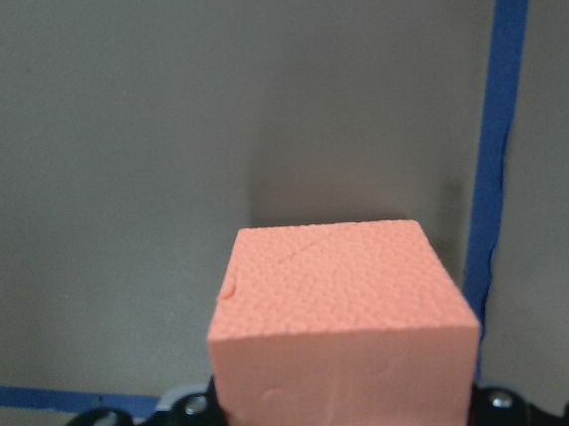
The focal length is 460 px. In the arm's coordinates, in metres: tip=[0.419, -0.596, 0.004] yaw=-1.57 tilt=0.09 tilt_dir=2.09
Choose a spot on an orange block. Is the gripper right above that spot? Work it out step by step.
Orange block: pixel (345, 326)
Spot straight below the gripper: (331, 343)
Offset right in the image ≈ 0.004 m
Offset up in the image ≈ 0.036 m
Image right, in the arm's axes = (cos(yaw), sin(yaw)) = (cos(-1.57), sin(-1.57)) = (0.001, -1.000)
Image up, in the arm's axes = (-sin(yaw), cos(yaw)) = (1.000, 0.001)
Move = offset right * image right + offset up * image up = 0.004 * (0.001, -1.000) + 0.036 * (1.000, 0.001) = (0.036, -0.004) m
Target = tip + move = (0.419, -0.596) + (0.036, -0.004) = (0.455, -0.600) m
Length of the move = sqrt(0.036^2 + (-0.004)^2) = 0.036 m
Lined up (within 0.02 m)? 0.036 >= 0.02, so no
